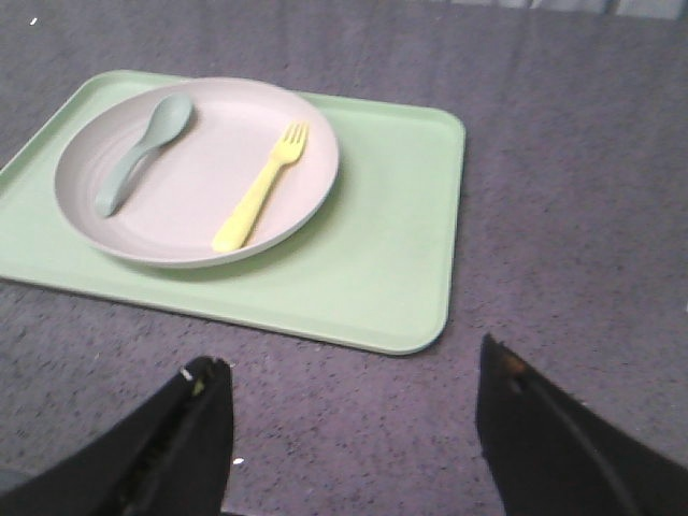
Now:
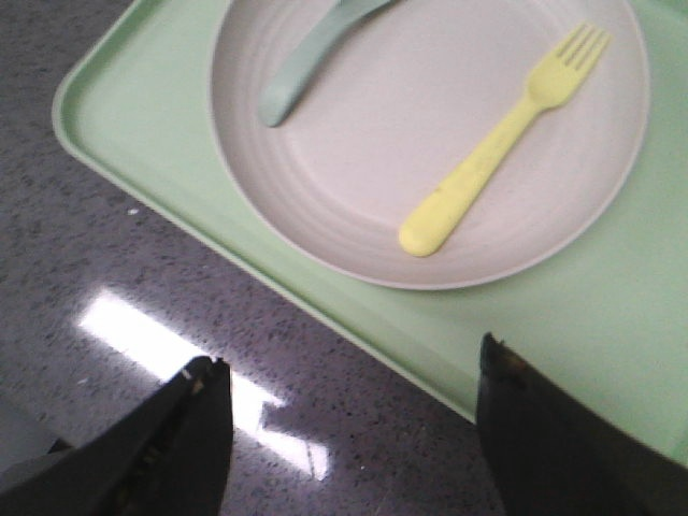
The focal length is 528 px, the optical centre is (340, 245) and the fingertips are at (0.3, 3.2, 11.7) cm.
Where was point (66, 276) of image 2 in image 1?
out of view
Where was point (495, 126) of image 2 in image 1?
[256, 176]
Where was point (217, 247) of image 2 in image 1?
[82, 296]
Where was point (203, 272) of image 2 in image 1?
[74, 315]
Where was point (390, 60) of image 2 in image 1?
[183, 165]
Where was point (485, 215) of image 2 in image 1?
[268, 223]
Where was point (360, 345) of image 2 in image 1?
[205, 322]
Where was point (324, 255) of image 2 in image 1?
[167, 273]
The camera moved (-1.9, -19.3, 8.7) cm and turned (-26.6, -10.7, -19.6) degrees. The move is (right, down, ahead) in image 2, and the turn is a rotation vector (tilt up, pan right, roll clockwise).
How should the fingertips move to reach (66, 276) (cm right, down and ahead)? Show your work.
Same point in image 1: out of view, so can't triangulate
Depth by eye ≈ 28.3 cm
Right of the camera = (x - centre x) * depth / focal length = (66 - 340) * 28.3 / 528 = -14.7 cm
Down from the camera = (y - centre y) * depth / focal length = (276 - 245) * 28.3 / 528 = 1.7 cm
Offset = (right, down, depth) - fingertips = (-14.7, 1.7, 28.3) - (0.3, 3.2, 11.7) = (-15.0, -1.5, 16.6) cm
Between the fingers? no
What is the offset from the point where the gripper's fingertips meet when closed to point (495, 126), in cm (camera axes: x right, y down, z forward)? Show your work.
Same point in image 1: (256, 176)
Lens distortion: small
With the camera's turn undone = (256, 176) rotated by (26.6, 10.7, 19.6) degrees = (430, -118)
Parallax in y = -118 - 126 = -244 px
Pixels from centre = -118 - 245 = -363 px
Depth = (focal length * move down - pixels from centre * move ahead) / parallax = (528 * (-19.3) - (-363) * 8.7) / (-244) = (-10190.4 - (-3158.1)) / (-244) = -7032.3 / (-244) = 28.8 cm
Right of the camera = (x - centre x) * depth / focal length = (495 - 340) * 28.8 / 528 = 8.5 cm
Down from the camera = (y - centre y) * depth / focal length = (126 - 245) * 28.8 / 528 = -6.5 cm
Offset = (right, down, depth) - fingertips = (8.5, -6.5, 28.8) - (0.3, 3.2, 11.7) = (8.2, -9.7, 17.1) cm
Between the fingers? no
